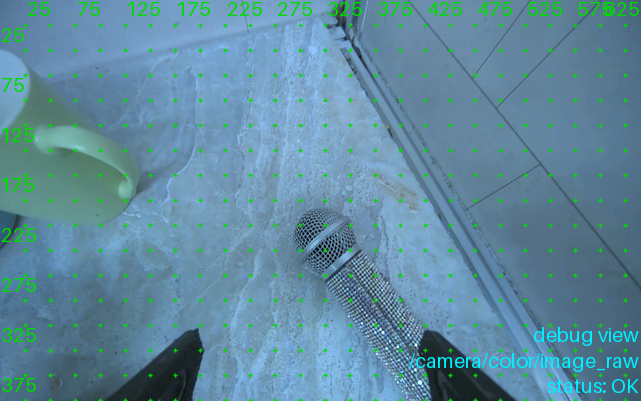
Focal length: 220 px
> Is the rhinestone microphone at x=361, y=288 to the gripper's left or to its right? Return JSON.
{"result": "right"}
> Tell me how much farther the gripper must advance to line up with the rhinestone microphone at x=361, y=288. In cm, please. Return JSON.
{"result_cm": 5.3}
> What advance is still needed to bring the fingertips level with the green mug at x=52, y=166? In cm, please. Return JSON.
{"result_cm": 7.6}
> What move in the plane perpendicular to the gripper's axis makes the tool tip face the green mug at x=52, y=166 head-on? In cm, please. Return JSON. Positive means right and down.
{"right_cm": -16.5, "down_cm": -4.9}
